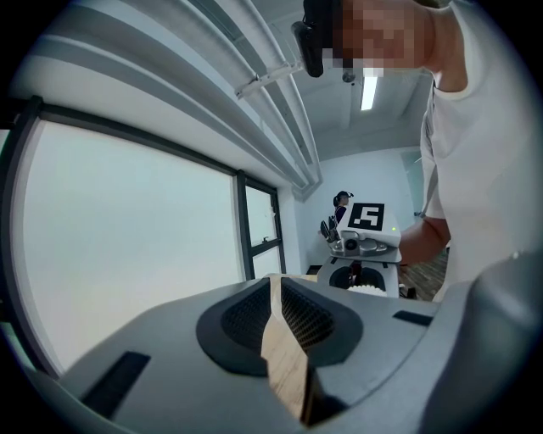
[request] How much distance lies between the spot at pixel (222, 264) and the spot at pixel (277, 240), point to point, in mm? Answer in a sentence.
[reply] The spot at pixel (222, 264) and the spot at pixel (277, 240) are 1078mm apart.
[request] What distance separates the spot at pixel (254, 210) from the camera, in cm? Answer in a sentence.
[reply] The depth of the spot at pixel (254, 210) is 160cm.
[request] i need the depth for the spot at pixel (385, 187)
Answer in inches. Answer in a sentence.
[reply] The distance between the lens and the spot at pixel (385, 187) is 87in.
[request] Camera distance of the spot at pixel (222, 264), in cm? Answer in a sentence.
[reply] Measured from the camera, the spot at pixel (222, 264) is 107cm away.
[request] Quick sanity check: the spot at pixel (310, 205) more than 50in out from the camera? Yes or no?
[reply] yes
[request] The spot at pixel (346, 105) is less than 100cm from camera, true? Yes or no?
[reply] no
